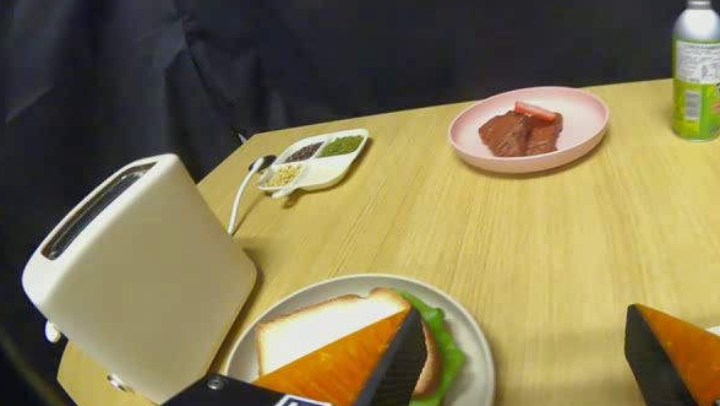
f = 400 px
Looking at this photo, what's the depth of the leafy greens at pixel 438,382? Use centimetres. About 22.1 centimeters
Am I right that the spot at pixel 385,107 is closer to the camera than the spot at pixel 293,166, or not? No
Who is nearer to the camera, the spot at pixel 285,201 or the spot at pixel 525,399? The spot at pixel 525,399
